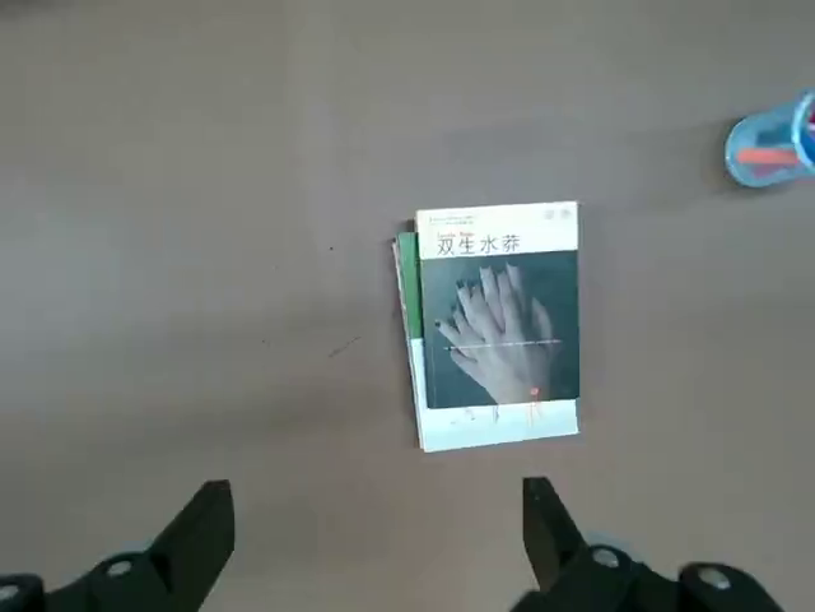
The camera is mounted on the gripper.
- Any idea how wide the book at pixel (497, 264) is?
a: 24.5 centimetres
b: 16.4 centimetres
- b
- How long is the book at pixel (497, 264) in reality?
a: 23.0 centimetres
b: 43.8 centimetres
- a
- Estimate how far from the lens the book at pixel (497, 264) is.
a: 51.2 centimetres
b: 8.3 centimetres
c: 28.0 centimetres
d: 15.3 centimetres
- a
